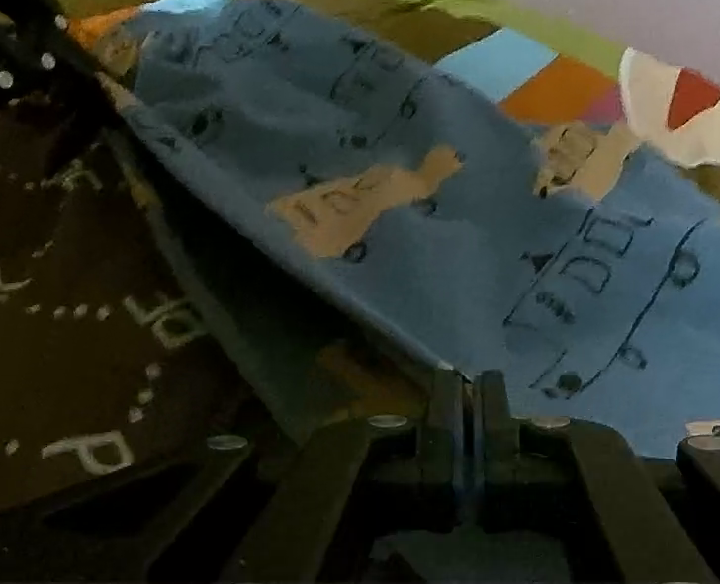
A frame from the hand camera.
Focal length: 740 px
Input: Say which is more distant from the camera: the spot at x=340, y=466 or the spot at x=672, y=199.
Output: The spot at x=672, y=199.
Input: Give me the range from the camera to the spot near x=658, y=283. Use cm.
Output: Approx. 22.9 cm.
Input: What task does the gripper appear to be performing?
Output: Folding or lifting cloth
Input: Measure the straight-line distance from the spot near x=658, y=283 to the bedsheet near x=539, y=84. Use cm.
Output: Approx. 18.9 cm.
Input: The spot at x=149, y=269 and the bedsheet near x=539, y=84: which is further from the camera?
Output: The bedsheet near x=539, y=84.
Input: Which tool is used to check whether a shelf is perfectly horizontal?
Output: A spirit level
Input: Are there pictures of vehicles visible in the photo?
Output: Yes, pictures of vehicles are visible in the photo.
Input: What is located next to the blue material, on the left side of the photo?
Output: A dark brown fabric with light markings is next to the blue material.
